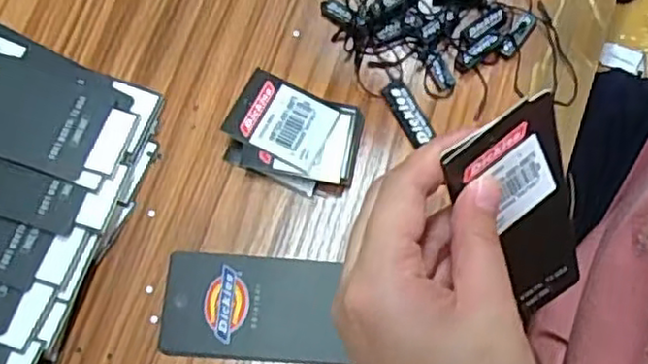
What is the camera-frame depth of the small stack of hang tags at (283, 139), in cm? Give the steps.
Edges: (225, 117), (354, 170)
True size across the line of sight ≈ 7.0 cm
Size in pixels = sqrt((354 - 225)^2 + (170 - 117)^2) = 139 px
Focal length ≈ 690 px
Depth = focal length * true size / size in pixels = 690 * 7.0 / 139 = 34.7 cm
